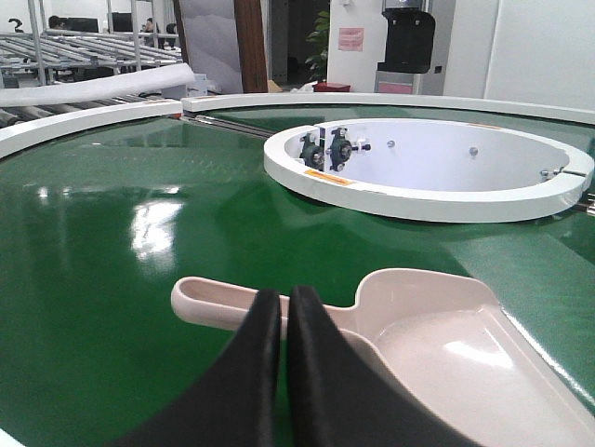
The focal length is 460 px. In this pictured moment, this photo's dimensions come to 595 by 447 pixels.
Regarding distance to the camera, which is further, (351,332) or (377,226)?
(377,226)

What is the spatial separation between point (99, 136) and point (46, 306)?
0.73m

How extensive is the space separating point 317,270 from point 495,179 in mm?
720

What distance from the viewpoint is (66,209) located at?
64.7 centimetres

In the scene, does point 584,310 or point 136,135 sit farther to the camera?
point 136,135

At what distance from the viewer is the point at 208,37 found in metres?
2.06

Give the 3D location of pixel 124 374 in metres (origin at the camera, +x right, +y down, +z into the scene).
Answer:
(-0.119, 0.130, 0.347)

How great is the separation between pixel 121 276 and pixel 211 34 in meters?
1.76

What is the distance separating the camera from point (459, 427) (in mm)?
303

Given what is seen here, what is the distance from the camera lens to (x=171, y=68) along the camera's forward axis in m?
1.82

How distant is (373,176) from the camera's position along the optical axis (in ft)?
3.82

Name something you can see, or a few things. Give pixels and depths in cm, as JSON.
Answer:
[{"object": "green conveyor", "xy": [93, 233], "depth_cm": 57.9}]

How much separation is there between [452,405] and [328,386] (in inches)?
11.51

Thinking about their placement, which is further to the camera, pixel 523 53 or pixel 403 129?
pixel 523 53

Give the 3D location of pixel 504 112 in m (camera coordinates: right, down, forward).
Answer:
(0.735, -0.297, 1.528)

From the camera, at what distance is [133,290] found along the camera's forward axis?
45.6cm

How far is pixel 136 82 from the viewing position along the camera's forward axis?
67.37 inches

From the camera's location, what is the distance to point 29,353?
1.206 feet
